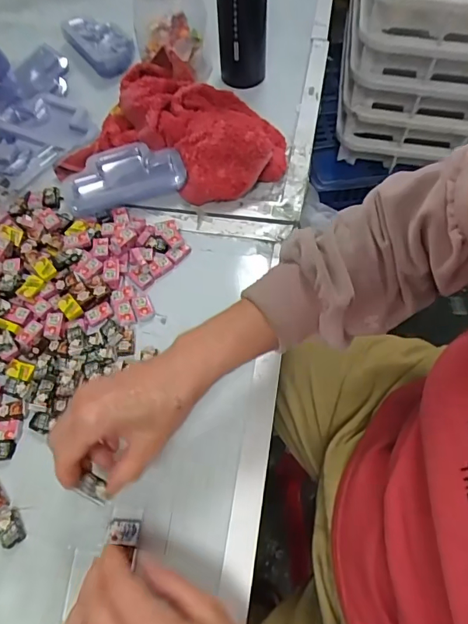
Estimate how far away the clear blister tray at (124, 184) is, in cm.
53.2
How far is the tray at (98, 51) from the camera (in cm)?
66.0
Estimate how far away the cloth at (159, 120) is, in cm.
55.7
